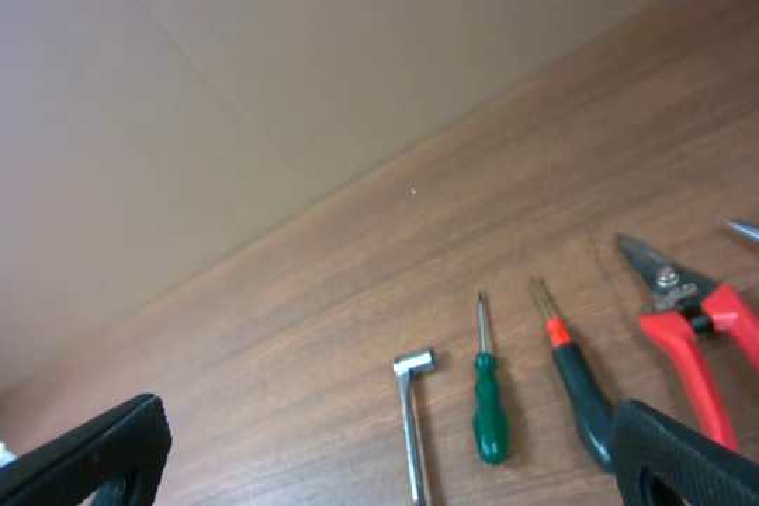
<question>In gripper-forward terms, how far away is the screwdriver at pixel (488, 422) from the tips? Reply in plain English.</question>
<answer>12.8 centimetres from the fingertips.</answer>
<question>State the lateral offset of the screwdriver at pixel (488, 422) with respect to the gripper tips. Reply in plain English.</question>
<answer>My estimate is 5.7 centimetres to the right.</answer>
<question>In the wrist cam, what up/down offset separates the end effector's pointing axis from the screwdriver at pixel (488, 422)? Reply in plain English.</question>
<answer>12.9 centimetres down.</answer>
